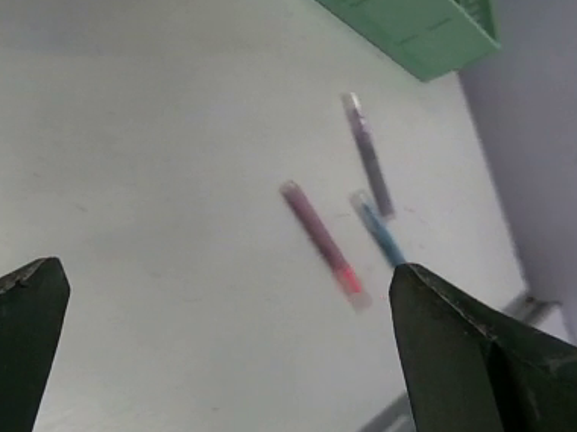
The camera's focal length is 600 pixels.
camera-to-point 169,75 distance (cm):
38
lens-to-point 271,46 distance (cm):
48
front-most of point 460,193, point 283,384:
point 283,384
point 567,96–point 271,46 distance (cm):
47
